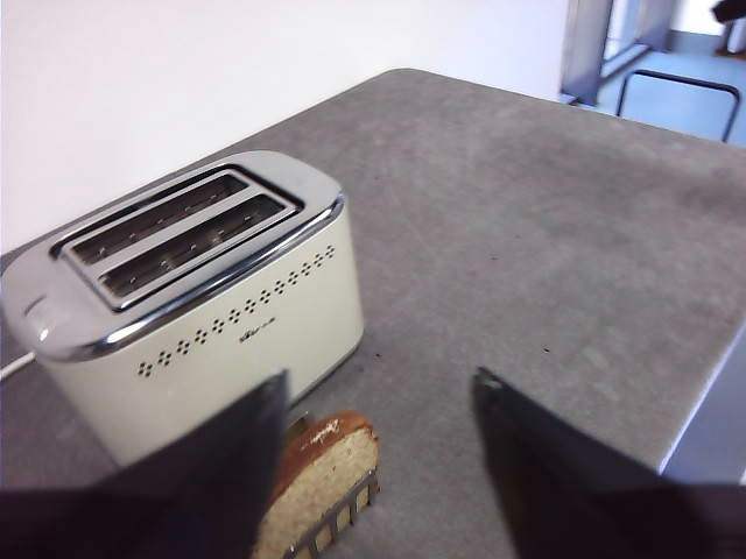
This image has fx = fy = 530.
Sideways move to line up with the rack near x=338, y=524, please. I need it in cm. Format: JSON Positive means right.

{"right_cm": -3.2}

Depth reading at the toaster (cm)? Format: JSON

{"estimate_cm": 35.2}

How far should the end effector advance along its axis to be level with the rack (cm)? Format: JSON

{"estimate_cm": 18.9}

